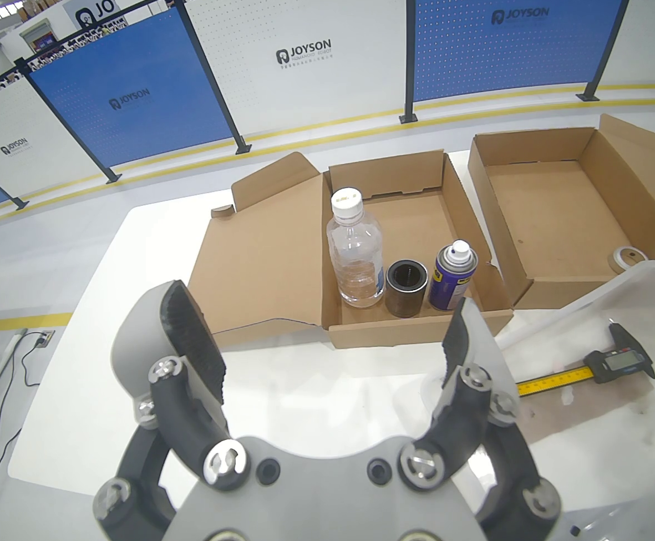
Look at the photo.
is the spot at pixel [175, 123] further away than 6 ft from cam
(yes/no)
yes
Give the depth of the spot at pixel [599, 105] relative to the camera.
6 ft
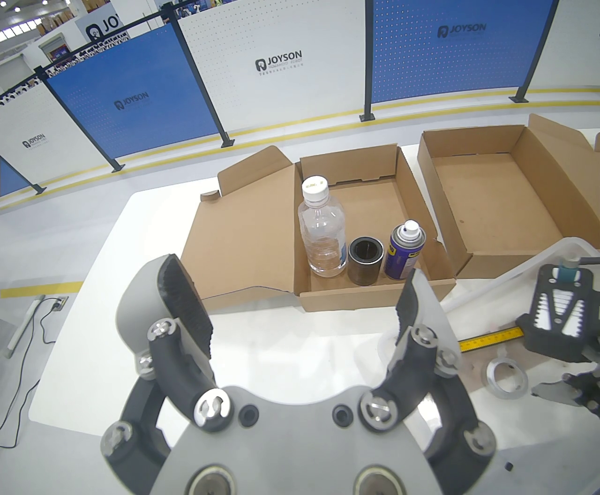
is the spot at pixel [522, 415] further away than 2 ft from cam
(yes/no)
no
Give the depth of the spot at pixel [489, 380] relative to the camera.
1 ft
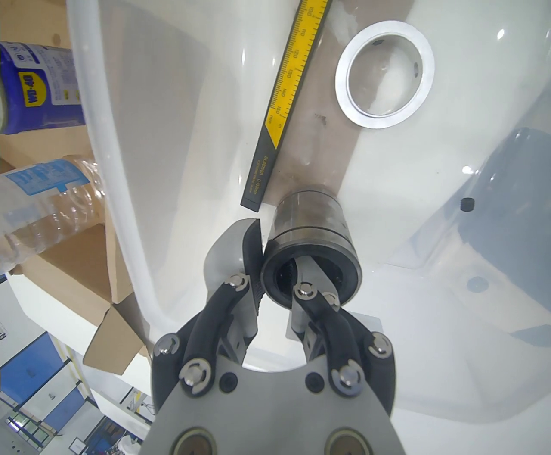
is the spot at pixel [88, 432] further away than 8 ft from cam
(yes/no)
yes
